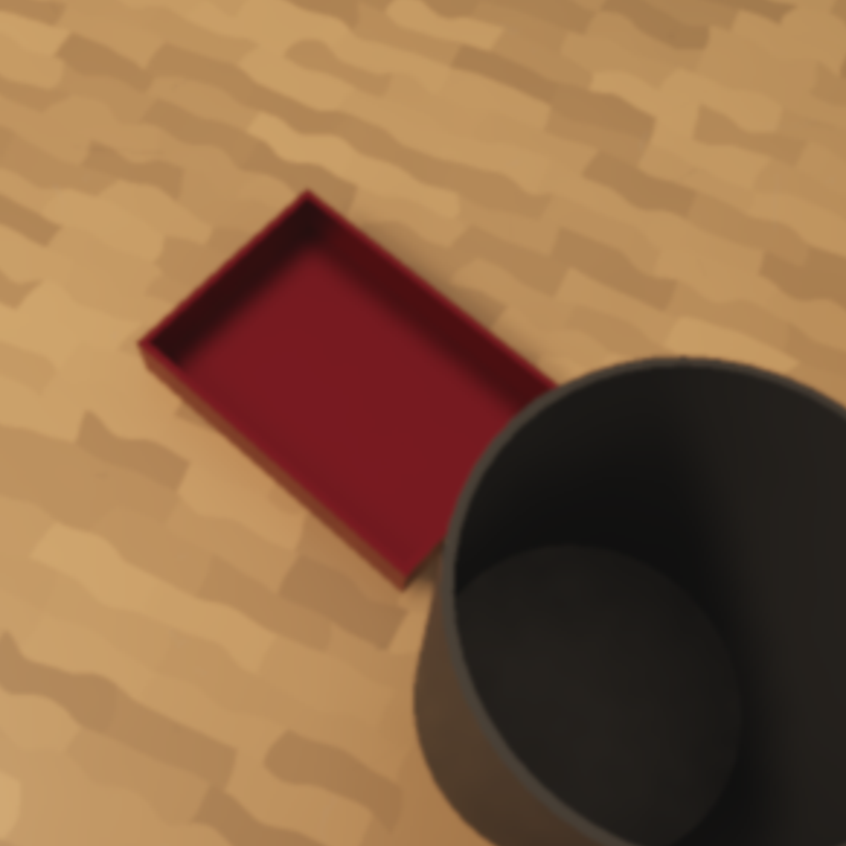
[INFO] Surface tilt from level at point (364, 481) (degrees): 0 degrees
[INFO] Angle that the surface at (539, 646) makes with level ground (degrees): 0 degrees
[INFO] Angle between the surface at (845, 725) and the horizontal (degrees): 89 degrees
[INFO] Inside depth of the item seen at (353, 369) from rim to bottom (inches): 0.5 inches
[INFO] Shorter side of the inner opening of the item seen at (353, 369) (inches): 2.4 inches
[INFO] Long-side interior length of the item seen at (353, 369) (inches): 3.5 inches
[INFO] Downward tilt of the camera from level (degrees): 66 degrees
